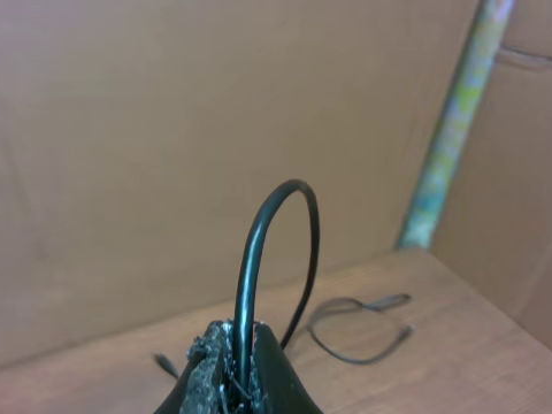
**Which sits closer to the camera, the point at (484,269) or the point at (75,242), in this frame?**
point at (75,242)

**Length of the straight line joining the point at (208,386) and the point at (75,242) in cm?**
51.8

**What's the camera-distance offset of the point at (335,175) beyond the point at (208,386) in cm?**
60.6

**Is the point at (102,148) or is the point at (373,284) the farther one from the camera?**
point at (373,284)

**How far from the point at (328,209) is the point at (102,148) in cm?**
40.8

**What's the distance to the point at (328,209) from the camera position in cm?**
70.4

